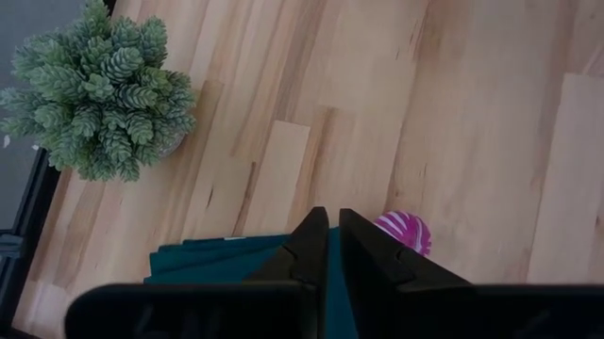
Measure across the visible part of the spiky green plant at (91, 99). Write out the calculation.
True size ≈ 13.8 cm
Opposite edges: (41, 145), (166, 34)
Apparent size = √((166 - 41)² + (145 - 34)²) = 167 px
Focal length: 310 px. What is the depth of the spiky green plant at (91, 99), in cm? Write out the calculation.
Depth = focal length · true size / apparent size = 310 · 13.8 / 167 = 25.6 cm
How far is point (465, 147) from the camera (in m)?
0.305
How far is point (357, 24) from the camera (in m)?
0.341
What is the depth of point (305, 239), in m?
0.079
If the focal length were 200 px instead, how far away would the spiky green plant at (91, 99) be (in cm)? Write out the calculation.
Depth = focal length · true size / apparent size = 200 · 13.8 / 167 = 16.5 cm
